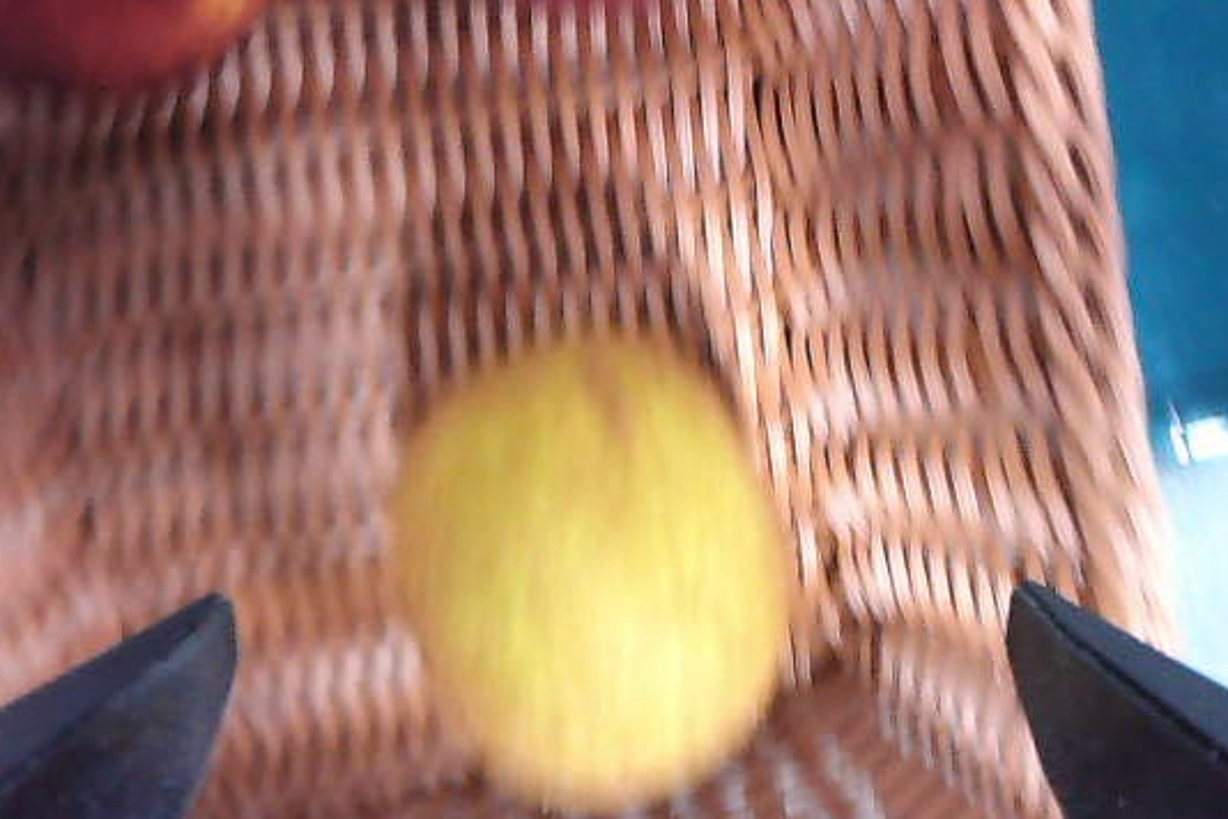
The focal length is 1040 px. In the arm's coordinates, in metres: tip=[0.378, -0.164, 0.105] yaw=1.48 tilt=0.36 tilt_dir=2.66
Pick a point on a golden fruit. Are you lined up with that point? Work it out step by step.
Golden fruit: pixel (592, 576)
Going straight down, the gripper lands at: (610, 574)
Gap right in the image ≈ -0.003 m
Gap up in the image ≈ 0.000 m
Image right, in the arm's axes = (cos(yaw), sin(yaw)) = (cos(1.48), sin(1.48)) = (0.091, 0.996)
Image up, in the arm's axes = (-sin(yaw), cos(yaw)) = (-0.996, 0.091)
Move = gap right * image right + gap up * image up = -0.003 * (0.091, 0.996) + 0.000 * (-0.996, 0.091) = (0.000, -0.003) m
Goal = tip + move = (0.378, -0.164) + (0.000, -0.003) = (0.378, -0.167) m
Length of the move = sqrt(0.000^2 + (-0.003)^2) = 0.003 m
Lined up (within 0.02 m)? 0.003 < 0.02, so yes
